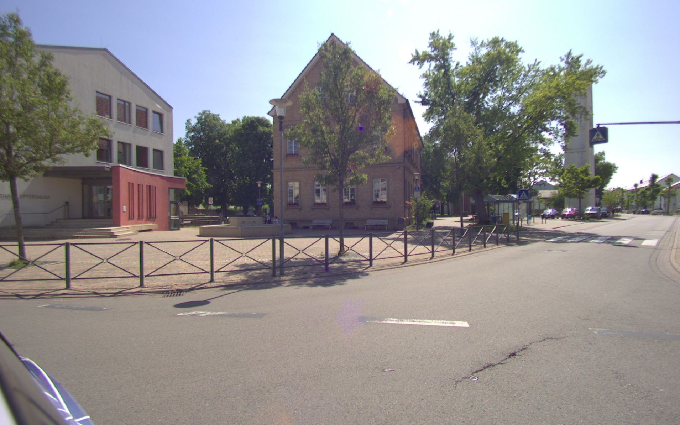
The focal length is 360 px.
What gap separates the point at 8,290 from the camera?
7.58 m

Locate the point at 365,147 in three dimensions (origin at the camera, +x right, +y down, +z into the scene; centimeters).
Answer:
(91, -223, 1265)

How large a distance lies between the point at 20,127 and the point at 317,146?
28.4 ft

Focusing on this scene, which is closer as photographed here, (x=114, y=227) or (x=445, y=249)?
(x=445, y=249)

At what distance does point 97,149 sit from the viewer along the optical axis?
41.4 ft

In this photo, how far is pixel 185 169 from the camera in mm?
38618

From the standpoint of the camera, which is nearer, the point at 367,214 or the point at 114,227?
the point at 114,227

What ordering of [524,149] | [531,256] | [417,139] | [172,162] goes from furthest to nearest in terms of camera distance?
[417,139] > [172,162] > [524,149] > [531,256]

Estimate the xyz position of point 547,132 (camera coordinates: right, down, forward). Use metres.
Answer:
(17.57, -6.56, 30.28)

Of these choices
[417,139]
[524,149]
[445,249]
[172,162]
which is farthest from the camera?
[417,139]

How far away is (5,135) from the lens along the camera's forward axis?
11.0 m

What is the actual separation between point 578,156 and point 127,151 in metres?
77.1

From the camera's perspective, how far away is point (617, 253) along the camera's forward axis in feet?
42.6

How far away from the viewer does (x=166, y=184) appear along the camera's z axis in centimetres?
2922

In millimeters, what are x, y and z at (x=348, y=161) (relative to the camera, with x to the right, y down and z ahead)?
(308, -1782, 12704)

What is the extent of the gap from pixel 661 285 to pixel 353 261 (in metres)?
7.61

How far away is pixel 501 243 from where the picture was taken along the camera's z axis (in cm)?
1756

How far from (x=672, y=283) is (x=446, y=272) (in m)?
4.69

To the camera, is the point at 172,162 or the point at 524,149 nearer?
the point at 524,149

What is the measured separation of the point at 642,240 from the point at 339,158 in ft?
53.3

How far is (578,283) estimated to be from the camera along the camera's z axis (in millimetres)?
7674

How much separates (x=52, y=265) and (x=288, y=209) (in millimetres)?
19885

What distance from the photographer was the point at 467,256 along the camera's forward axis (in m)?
13.4
